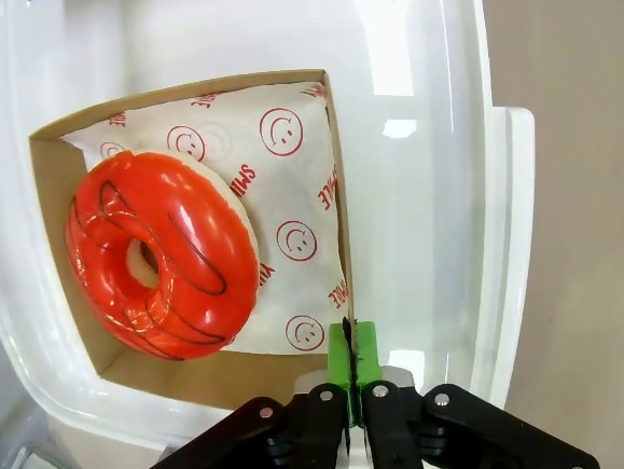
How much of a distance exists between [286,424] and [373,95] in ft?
0.39

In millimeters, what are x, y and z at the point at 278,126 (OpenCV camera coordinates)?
(-13, -41, 146)

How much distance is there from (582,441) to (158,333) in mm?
269

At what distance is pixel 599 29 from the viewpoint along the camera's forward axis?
122 mm

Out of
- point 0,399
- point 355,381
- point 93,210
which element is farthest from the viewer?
point 0,399

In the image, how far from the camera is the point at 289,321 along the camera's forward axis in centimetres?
17.6

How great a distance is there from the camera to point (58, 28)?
149mm

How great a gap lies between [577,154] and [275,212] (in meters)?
0.14

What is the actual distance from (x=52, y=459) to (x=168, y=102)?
36.1cm

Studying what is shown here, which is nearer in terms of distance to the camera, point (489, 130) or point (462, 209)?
point (489, 130)

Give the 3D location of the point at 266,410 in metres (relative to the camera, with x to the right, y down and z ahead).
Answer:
(-0.012, 0.046, 0.095)

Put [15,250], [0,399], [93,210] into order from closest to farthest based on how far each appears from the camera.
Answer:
[93,210]
[15,250]
[0,399]

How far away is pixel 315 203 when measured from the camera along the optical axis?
15.5 centimetres

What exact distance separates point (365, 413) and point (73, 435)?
0.955 ft

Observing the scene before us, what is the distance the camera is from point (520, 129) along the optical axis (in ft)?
0.39

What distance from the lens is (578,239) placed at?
0.504ft

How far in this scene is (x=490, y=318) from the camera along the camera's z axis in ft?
0.48

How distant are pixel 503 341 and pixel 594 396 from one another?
11.4 centimetres

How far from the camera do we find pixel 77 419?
8.31 inches

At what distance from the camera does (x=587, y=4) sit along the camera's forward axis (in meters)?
0.12

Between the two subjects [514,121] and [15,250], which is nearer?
[514,121]

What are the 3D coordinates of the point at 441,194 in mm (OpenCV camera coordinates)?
(51, -16, 149)

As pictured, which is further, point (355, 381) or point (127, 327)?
point (127, 327)
